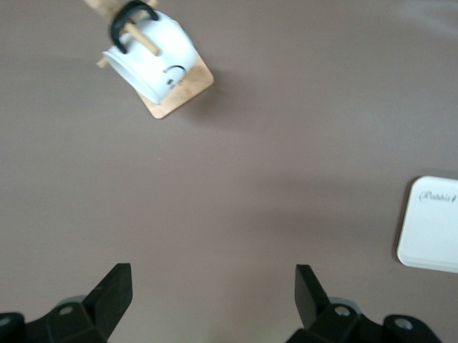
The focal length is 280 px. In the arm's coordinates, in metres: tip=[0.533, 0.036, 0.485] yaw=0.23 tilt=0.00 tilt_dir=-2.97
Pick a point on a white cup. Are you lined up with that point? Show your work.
White cup: at (152, 74)
Going straight down, the gripper lands at: (228, 182)
Gap right in the picture ≈ -0.086 m
Gap up in the picture ≈ 0.172 m
Picture right, in the arm's axes = (cos(yaw), sin(yaw)) = (cos(0.23), sin(0.23)) = (0.974, 0.228)
Picture up, in the arm's axes = (-sin(yaw), cos(yaw)) = (-0.228, 0.974)
Move = gap right × picture right + gap up × picture up = -0.086 × (0.974, 0.228) + 0.172 × (-0.228, 0.974) = (-0.123, 0.148) m
Target = tip + move = (0.533, 0.036) + (-0.123, 0.148) = (0.410, 0.184) m
Distance to move = √((-0.123)² + 0.148²) = 0.192 m
Lined up (within 0.02 m)? 0.192 ≥ 0.02, so no
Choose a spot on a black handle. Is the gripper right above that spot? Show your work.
Black handle: at (117, 21)
Going straight down, the gripper lands at: (228, 182)
Gap right in the picture ≈ -0.113 m
Gap up in the picture ≈ 0.220 m
Picture right, in the arm's axes = (cos(yaw), sin(yaw)) = (cos(0.23), sin(0.23)) = (0.974, 0.228)
Picture up, in the arm's axes = (-sin(yaw), cos(yaw)) = (-0.228, 0.974)
Move = gap right × picture right + gap up × picture up = -0.113 × (0.974, 0.228) + 0.220 × (-0.228, 0.974) = (-0.160, 0.189) m
Target = tip + move = (0.533, 0.036) + (-0.160, 0.189) = (0.373, 0.225) m
Distance to move = √((-0.160)² + 0.189²) = 0.248 m
Lined up (within 0.02 m)? 0.248 ≥ 0.02, so no
